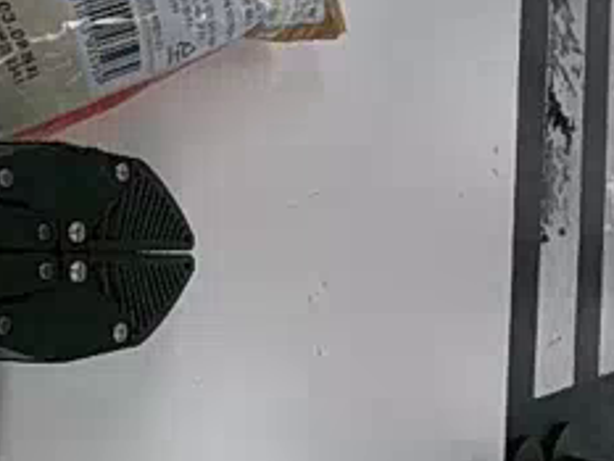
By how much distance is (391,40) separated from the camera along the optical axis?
1.137ft

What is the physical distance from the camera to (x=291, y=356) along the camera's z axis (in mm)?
289

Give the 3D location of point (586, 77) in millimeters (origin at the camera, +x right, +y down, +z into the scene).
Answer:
(1276, -702, 2506)

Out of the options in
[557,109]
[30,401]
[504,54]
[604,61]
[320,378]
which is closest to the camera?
[30,401]

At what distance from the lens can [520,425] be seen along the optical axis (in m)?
2.072

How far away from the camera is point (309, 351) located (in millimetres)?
298

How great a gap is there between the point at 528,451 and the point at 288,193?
212.1 cm

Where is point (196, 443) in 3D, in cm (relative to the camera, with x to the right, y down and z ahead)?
(-4.7, 9.3, 25.1)

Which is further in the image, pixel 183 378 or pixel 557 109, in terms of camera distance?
pixel 557 109

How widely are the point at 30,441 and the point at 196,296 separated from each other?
80 mm

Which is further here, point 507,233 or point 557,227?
point 557,227

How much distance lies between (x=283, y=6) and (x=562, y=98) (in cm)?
239.9

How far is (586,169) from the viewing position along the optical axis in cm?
251.3

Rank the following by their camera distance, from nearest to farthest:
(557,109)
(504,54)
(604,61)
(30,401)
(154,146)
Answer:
(30,401) → (154,146) → (504,54) → (557,109) → (604,61)

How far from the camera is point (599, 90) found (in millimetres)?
2635

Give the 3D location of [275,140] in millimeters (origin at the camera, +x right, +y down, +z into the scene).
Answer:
(-15, -43, 283)

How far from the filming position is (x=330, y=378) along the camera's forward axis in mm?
308

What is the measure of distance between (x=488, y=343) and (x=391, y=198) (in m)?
0.162

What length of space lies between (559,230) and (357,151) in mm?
2240

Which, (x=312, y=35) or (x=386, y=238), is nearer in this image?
(x=312, y=35)

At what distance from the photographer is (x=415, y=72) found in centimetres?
36.3

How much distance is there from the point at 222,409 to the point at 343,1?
223 mm

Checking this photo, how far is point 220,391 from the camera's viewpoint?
0.260 meters
